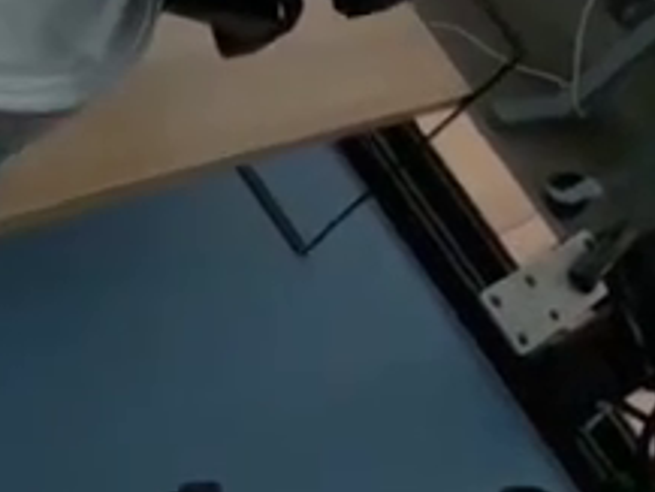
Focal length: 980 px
closest to cam between the surface at (x=439, y=164) and the surface at (x=562, y=16)?
The surface at (x=439, y=164).

What is the depth value of the surface at (x=535, y=101)?
Approx. 308.6 centimeters.

Is the camera closer to the surface at (x=466, y=309) than to the surface at (x=626, y=116)?
Yes.

